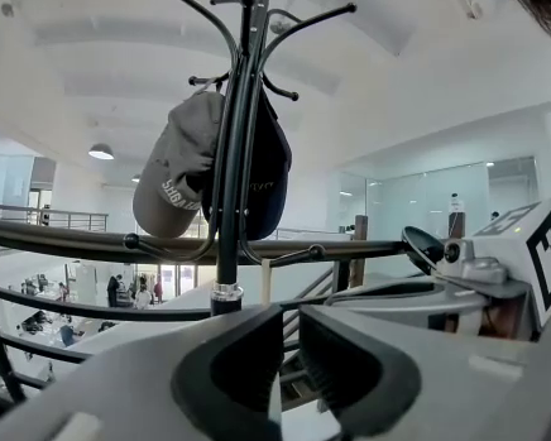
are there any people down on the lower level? yes, a few in the background
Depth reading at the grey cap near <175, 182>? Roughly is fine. Approximately 24 centimetres.
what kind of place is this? a bright indoor space with white walls
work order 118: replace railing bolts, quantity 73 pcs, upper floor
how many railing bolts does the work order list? it lists 73 pcs.
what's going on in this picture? a gripper is pointed at a black coat stand with caps hanging on it, beside a railing that overlooks a lower floor with people.
